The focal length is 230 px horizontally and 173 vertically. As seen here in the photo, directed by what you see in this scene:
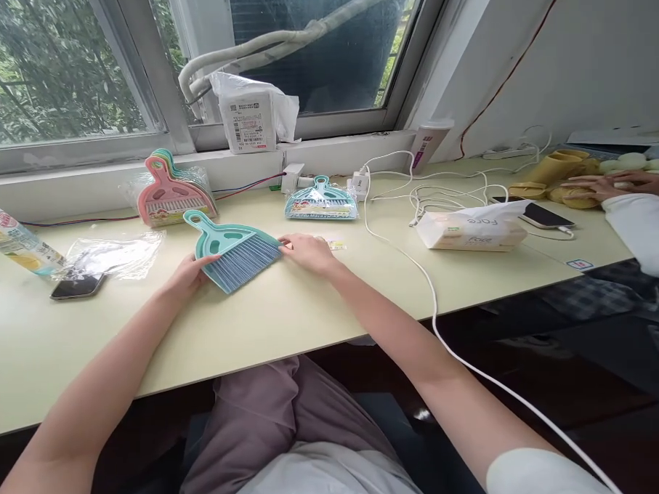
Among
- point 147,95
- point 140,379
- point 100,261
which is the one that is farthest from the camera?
point 147,95

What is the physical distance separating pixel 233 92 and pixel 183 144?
8.16 inches

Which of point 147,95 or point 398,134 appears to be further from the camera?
point 398,134

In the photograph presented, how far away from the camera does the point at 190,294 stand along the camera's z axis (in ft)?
1.10

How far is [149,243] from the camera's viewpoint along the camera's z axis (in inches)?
16.22

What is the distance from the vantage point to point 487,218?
522 mm

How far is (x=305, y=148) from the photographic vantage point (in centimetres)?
66.7

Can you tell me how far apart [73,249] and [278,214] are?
1.537ft

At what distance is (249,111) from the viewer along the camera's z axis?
51.5cm

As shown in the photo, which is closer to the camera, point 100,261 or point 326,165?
point 100,261

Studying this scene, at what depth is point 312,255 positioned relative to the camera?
370mm

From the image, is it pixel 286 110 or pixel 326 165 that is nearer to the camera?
pixel 286 110

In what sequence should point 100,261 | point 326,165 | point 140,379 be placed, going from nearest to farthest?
point 140,379
point 100,261
point 326,165

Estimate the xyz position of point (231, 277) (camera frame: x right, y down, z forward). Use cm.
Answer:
(-16.3, 7.1, 36.7)

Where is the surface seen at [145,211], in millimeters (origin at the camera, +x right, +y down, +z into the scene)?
(-410, -110, 441)

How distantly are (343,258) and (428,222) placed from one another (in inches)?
8.14

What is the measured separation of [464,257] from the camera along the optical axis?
1.705 feet

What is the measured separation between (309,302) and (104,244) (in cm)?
45.5

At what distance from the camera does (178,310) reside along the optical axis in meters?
0.30

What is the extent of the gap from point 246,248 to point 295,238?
0.325ft

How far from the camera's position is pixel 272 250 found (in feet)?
1.44

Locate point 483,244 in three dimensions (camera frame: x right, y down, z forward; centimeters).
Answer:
(27.9, -0.4, 53.0)

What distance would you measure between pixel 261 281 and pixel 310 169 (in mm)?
496
